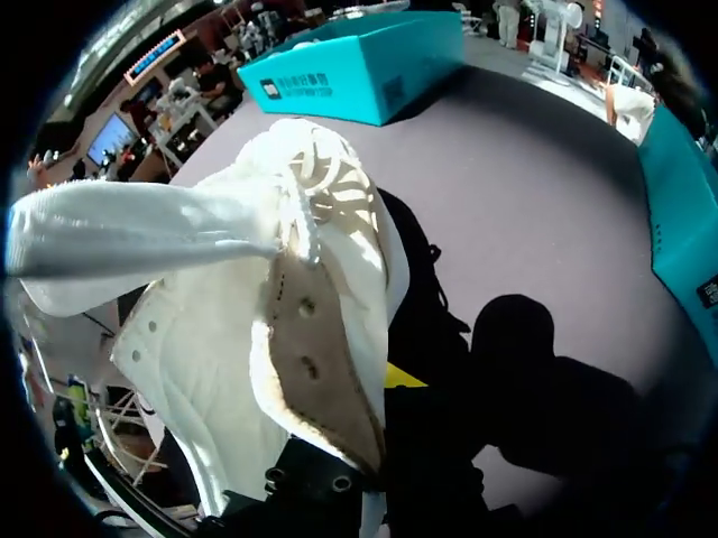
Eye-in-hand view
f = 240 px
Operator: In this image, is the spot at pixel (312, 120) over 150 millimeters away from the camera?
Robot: yes
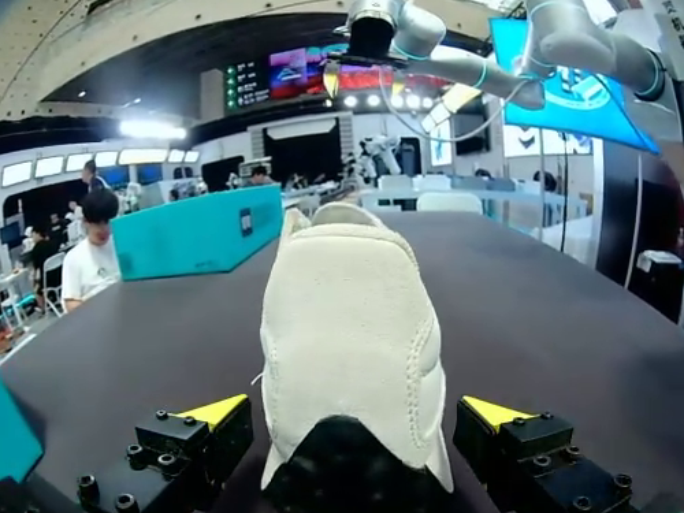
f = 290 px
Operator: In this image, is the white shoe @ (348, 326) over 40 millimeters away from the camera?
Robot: yes
